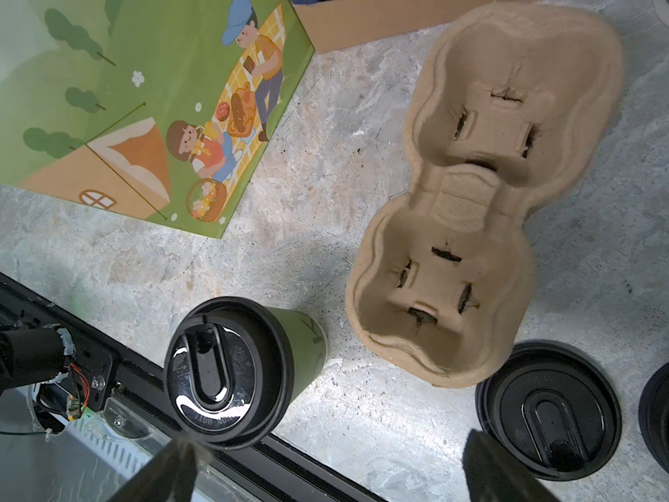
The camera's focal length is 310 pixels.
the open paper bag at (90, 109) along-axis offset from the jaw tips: 151 mm
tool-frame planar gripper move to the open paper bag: 143 mm left, then 85 mm up
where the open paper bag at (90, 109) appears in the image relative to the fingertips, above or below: above
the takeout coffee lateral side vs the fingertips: left
